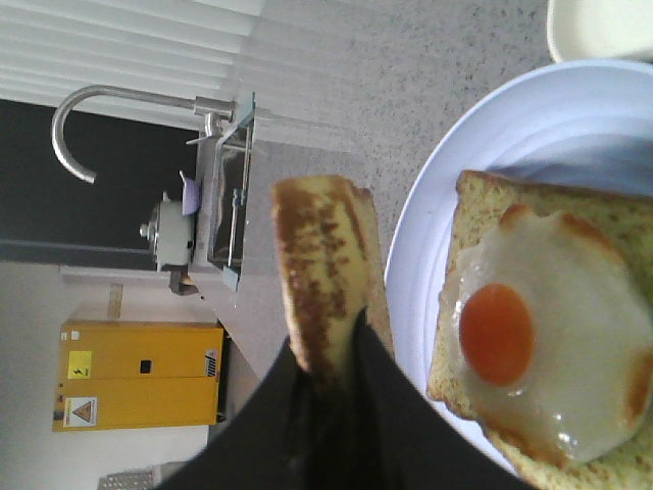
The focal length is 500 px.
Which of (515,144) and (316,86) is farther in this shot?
(316,86)

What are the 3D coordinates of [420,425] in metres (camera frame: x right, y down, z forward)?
(0.015, 0.029, 0.075)

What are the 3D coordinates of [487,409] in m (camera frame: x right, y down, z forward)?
(0.066, 0.071, 0.203)

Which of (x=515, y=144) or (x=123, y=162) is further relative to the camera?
(x=123, y=162)

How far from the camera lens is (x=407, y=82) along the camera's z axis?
37.0 centimetres

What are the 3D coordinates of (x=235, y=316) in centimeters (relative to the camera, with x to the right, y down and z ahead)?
(-16.4, 15.6, 93.6)

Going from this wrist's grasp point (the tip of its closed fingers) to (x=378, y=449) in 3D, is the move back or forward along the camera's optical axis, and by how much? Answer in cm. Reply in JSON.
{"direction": "back", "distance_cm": 4.6}

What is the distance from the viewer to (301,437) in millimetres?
77

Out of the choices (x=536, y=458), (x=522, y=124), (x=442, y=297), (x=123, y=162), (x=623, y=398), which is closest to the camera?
(x=623, y=398)

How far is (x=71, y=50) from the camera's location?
1319 mm

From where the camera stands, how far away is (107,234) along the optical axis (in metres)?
2.020

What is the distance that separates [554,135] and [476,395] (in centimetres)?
11.4

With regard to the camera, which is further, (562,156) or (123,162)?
(123,162)

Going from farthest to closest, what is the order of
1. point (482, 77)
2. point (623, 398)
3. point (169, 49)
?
point (169, 49) > point (482, 77) > point (623, 398)

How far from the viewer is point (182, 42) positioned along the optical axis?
1.212 m

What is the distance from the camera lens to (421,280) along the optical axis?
0.967 ft

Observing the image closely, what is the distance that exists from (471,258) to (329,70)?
382 mm

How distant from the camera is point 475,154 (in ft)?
0.807

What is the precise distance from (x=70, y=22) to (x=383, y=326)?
1.282 m

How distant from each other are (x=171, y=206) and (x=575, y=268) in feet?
6.138

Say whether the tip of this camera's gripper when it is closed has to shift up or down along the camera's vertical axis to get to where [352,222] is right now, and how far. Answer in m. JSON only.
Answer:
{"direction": "up", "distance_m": 0.034}

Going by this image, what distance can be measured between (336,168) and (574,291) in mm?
343

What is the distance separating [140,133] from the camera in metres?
2.013

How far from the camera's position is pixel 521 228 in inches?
7.77

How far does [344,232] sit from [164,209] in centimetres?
188.6

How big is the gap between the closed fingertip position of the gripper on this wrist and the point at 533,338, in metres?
0.096

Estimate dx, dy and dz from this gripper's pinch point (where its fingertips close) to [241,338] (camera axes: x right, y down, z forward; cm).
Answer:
(-14.4, 14.9, 74.8)
